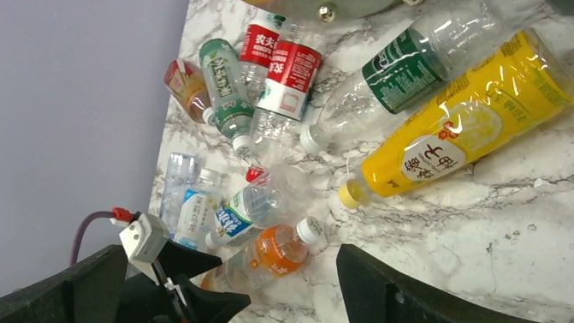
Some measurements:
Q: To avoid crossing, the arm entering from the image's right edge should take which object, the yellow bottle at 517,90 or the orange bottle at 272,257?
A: the yellow bottle
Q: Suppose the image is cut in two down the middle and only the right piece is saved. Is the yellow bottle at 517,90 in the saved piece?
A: yes
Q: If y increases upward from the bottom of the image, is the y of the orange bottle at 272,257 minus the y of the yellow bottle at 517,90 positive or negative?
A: negative
